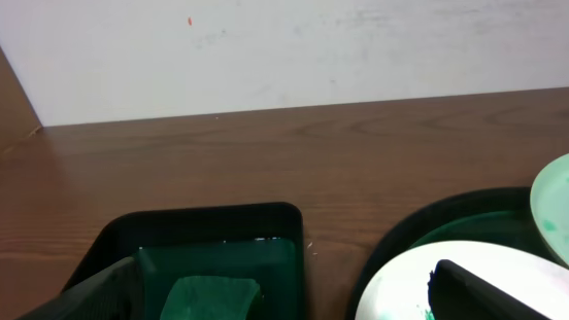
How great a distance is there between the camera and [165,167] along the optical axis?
48.7cm

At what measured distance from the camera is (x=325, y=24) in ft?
1.825

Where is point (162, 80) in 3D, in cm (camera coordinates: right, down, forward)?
(-22.6, -14.7, 62.1)

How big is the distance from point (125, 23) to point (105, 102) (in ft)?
0.537

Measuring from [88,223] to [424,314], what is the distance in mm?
366

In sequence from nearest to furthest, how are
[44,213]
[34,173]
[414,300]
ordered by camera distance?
[414,300]
[44,213]
[34,173]

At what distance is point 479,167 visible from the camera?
0.401 metres

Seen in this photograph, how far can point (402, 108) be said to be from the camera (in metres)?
0.567

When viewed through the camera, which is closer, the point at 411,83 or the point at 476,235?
the point at 476,235

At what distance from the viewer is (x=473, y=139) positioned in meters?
0.456

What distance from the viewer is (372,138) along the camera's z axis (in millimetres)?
491

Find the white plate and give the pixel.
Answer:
(398, 292)

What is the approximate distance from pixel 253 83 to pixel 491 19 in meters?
0.416

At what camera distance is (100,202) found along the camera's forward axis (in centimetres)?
42.7

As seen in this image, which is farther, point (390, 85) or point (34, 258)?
point (390, 85)

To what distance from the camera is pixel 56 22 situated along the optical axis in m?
0.573

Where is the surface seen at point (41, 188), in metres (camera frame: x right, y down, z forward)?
(-0.343, 0.041, 0.472)

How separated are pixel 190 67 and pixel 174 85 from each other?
49mm
